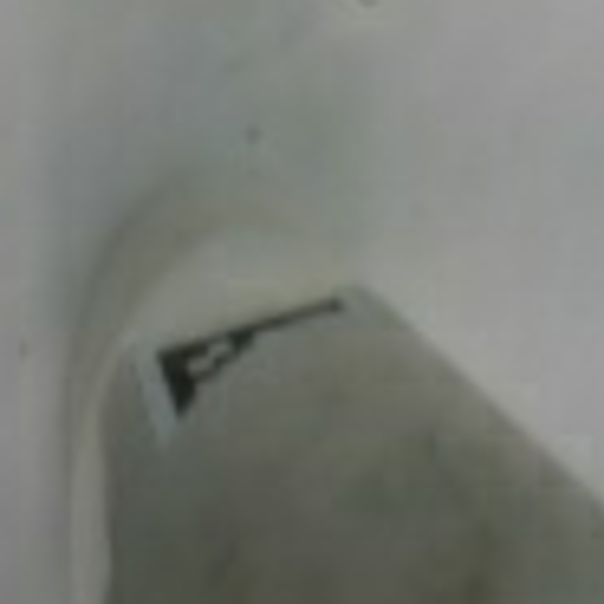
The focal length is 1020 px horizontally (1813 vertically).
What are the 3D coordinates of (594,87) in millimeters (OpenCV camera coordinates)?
(43, -18, 153)

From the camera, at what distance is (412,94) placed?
14.7 cm

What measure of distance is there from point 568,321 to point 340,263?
36 millimetres

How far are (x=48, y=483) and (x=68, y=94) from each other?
3.1cm

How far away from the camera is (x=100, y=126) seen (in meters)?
0.136

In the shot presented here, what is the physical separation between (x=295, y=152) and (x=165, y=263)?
21 millimetres

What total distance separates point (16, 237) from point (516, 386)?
2.92 inches

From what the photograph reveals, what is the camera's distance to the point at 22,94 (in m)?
0.133

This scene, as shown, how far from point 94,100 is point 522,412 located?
0.069m

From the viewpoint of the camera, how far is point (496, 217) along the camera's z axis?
15.2cm

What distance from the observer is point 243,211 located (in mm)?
143

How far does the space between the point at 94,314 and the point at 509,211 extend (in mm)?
61

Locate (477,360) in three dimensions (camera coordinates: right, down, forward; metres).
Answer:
(0.026, 0.005, 0.154)

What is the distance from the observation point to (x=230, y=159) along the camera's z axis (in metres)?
0.141

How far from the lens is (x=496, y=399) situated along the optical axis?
0.156m

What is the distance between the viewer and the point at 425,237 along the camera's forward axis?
0.150 metres

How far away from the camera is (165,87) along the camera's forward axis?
13.8 centimetres

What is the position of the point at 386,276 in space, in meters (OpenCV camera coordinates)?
(0.012, -0.002, 0.149)
